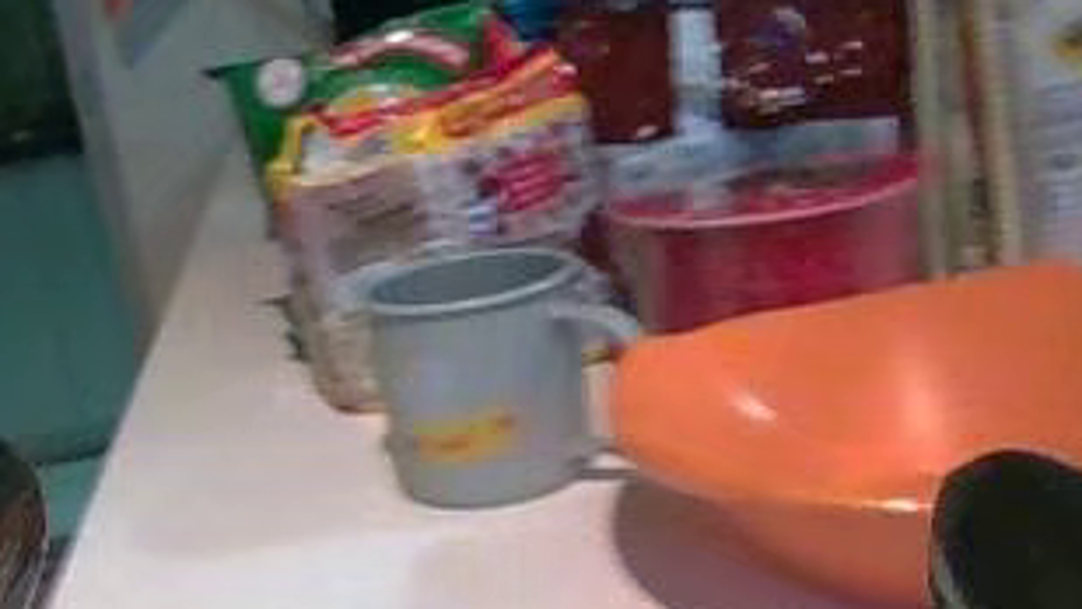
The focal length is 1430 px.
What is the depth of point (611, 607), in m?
0.42
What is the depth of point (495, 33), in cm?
66.3
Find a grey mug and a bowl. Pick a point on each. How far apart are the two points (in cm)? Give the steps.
Grey mug: at (470, 376), depth ≈ 50.0 cm
Bowl: at (954, 418), depth ≈ 45.7 cm
Gap in the image plane ≈ 15.3 cm
Depth gap = 50.0 - 45.7 = 4.3 cm
Distance = √(gap in the image plane² + depth gap²) = √(15.3² + 4.3²) = 15.9 cm
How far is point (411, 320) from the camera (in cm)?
50.0
